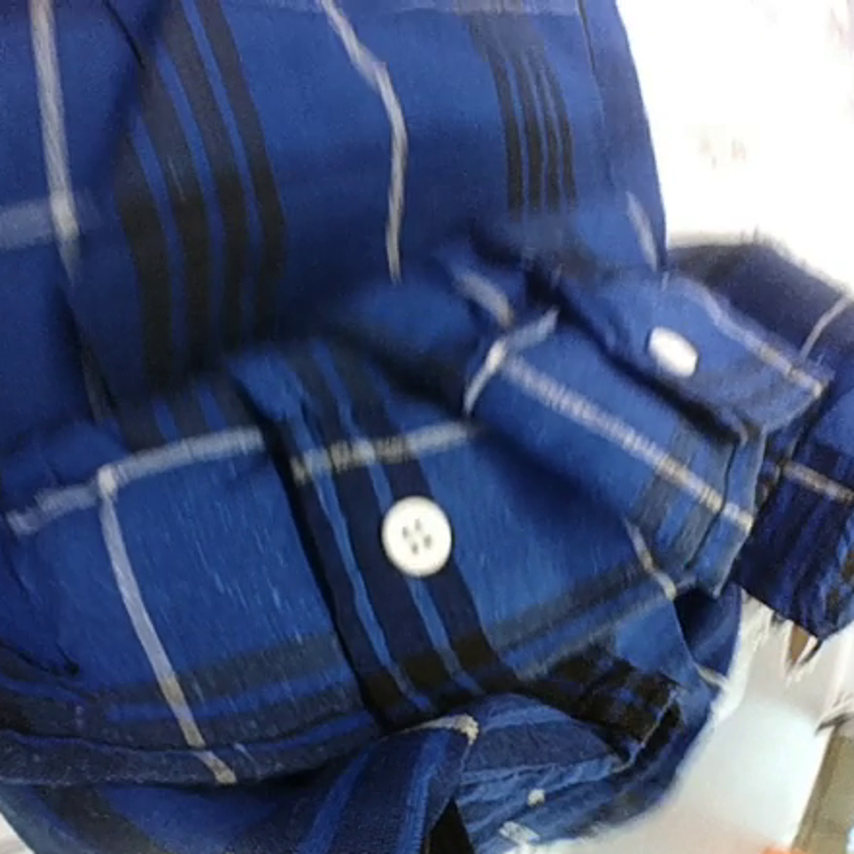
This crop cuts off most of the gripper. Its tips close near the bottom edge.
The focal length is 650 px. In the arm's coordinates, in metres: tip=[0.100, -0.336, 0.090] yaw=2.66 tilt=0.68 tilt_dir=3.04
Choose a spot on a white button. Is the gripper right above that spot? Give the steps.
White button: at (417, 537)
Where the gripper would land: (228, 656)
Gap right in the picture ≈ 0.014 m
Gap up in the picture ≈ 0.041 m
Picture right, in the arm's axes = (cos(yaw), sin(yaw)) = (cos(2.66), sin(2.66)) = (-0.886, 0.463)
Picture up, in the arm's axes = (-sin(yaw), cos(yaw)) = (-0.463, -0.886)
Move = gap right * picture right + gap up * picture up = 0.014 * (-0.886, 0.463) + 0.041 * (-0.463, -0.886) = (-0.031, -0.030) m
Goal = tip + move = (0.100, -0.336) + (-0.031, -0.030) = (0.069, -0.366) m
Distance to move = sqrt((-0.031)^2 + (-0.030)^2) = 0.043 m
Lined up (within 0.02 m)? 0.043 >= 0.02, so no
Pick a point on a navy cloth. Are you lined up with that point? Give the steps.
Navy cloth: at (188, 285)
Where the gripper would land: (228, 656)
Gap right in the picture ≈ -0.006 m
Gap up in the picture ≈ 0.085 m
Picture right, in the arm's axes = (cos(yaw), sin(yaw)) = (cos(2.66), sin(2.66)) = (-0.886, 0.463)
Picture up, in the arm's axes = (-sin(yaw), cos(yaw)) = (-0.463, -0.886)
Move = gap right * picture right + gap up * picture up = -0.006 * (-0.886, 0.463) + 0.085 * (-0.463, -0.886) = (-0.034, -0.078) m
Goal = tip + move = (0.100, -0.336) + (-0.034, -0.078) = (0.066, -0.414) m
Distance to move = sqrt((-0.034)^2 + (-0.078)^2) = 0.085 m
Lined up (within 0.02 m)? 0.085 >= 0.02, so no
